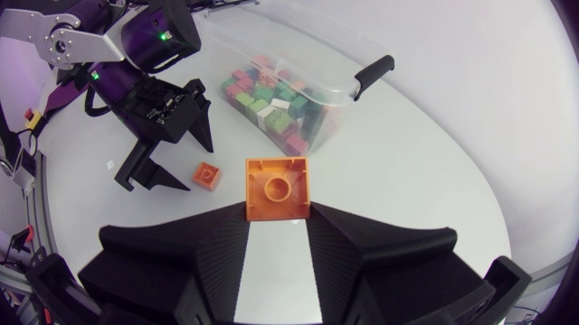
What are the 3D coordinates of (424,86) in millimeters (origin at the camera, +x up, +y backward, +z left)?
(178, -435, -386)

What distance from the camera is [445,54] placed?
1.113 feet

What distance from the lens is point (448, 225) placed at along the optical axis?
288 mm

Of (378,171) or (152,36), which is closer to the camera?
(152,36)

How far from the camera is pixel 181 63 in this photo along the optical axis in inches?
18.30

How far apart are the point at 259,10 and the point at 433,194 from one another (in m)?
0.51

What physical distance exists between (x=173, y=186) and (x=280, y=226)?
0.16 meters

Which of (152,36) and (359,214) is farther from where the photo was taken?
(359,214)

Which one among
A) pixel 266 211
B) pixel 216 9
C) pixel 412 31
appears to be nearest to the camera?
pixel 266 211

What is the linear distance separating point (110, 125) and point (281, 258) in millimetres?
437

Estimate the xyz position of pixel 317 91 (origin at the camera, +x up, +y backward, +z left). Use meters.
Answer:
(0.053, -0.174, -0.032)

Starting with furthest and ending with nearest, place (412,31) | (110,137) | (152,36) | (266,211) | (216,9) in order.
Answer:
(412,31) > (110,137) > (216,9) > (152,36) > (266,211)

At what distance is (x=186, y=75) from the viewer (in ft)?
1.43

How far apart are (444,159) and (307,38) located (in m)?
0.41

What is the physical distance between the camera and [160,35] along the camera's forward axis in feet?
0.40

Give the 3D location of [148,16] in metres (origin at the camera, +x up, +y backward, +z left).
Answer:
(0.109, -0.112, 0.106)

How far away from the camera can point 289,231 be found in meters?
0.27

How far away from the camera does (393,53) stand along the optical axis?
0.24 metres

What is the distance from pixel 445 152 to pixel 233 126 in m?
0.50

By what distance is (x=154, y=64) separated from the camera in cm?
14.4

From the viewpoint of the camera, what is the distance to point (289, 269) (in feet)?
0.79

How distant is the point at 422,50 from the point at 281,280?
576 mm
